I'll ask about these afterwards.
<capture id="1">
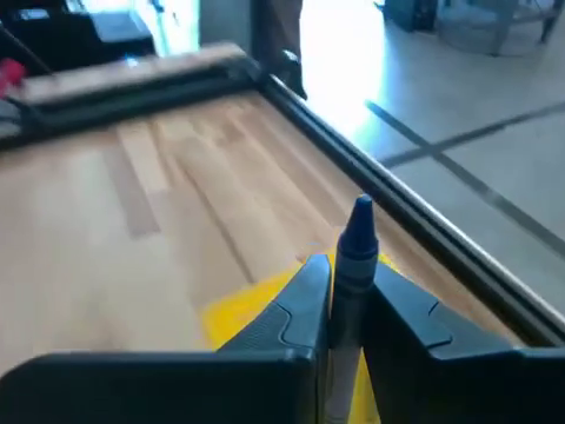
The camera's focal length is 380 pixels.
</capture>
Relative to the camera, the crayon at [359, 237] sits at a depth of 80 millimetres.
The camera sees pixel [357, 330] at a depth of 91 millimetres.
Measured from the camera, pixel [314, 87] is 2355 millimetres away.
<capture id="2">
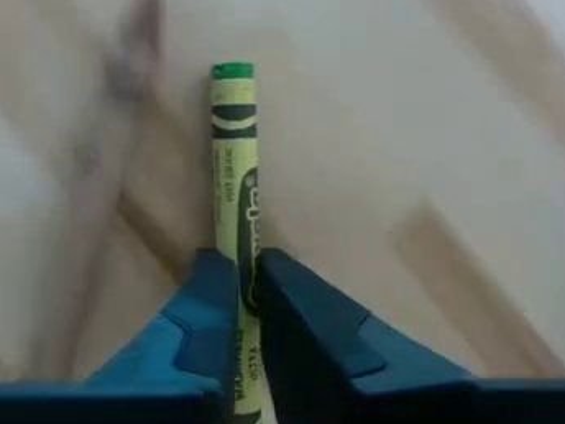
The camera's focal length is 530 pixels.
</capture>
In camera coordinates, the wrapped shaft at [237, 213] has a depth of 101 millimetres.
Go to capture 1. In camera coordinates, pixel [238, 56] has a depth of 580 millimetres.
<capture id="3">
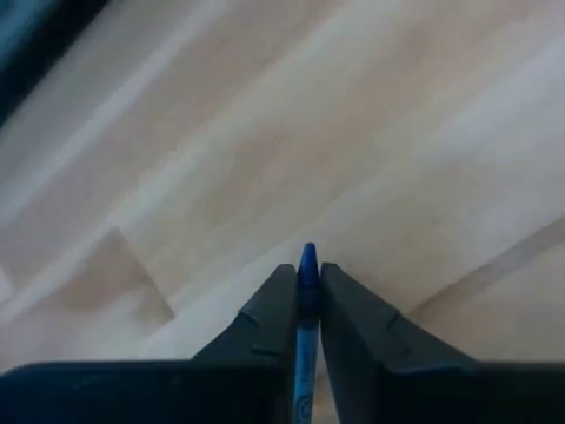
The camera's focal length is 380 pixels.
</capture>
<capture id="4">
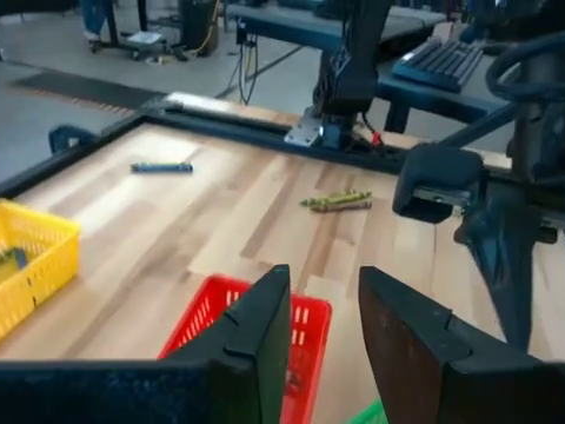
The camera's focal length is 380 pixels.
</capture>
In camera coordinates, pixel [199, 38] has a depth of 4265 millimetres.
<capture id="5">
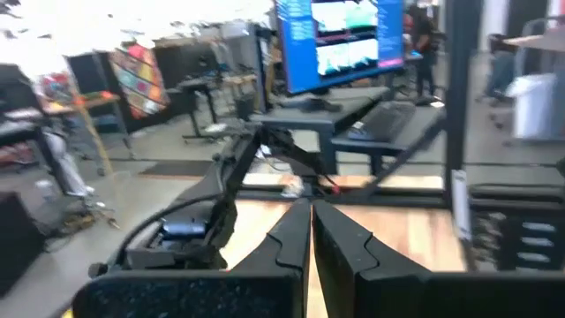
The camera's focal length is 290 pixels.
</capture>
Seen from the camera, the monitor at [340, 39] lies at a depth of 1170 millimetres.
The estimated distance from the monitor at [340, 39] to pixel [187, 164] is 3076 millimetres.
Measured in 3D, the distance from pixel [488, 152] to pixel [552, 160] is 473 millimetres.
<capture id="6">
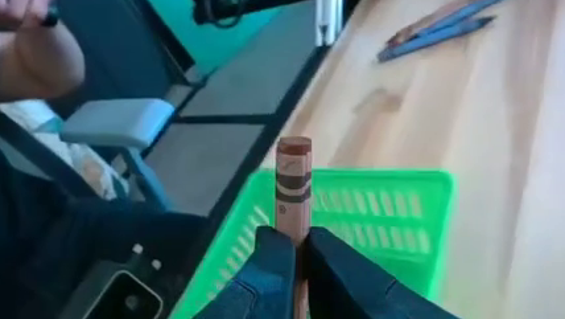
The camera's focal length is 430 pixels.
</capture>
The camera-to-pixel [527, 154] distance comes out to 250 millimetres.
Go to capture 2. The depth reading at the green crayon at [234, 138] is 100 millimetres.
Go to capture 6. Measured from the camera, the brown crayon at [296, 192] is 100 millimetres away.
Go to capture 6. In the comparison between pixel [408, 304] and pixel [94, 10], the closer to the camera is pixel [408, 304].
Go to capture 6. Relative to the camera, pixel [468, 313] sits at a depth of 201 millimetres.
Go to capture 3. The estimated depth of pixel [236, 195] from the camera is 117 millimetres.
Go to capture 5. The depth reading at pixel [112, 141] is 4579 millimetres.
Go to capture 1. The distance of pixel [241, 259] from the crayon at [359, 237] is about 240 millimetres.
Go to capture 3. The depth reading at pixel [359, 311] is 76 millimetres.
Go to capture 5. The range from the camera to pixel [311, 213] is 92 millimetres.
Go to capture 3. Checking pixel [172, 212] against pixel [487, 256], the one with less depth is pixel [487, 256].
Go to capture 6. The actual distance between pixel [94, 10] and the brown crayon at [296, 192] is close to 2443 millimetres.
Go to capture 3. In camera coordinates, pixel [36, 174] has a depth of 136 millimetres.
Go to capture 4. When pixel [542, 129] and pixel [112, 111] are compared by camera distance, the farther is pixel [112, 111].
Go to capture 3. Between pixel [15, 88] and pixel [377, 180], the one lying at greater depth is pixel [15, 88].
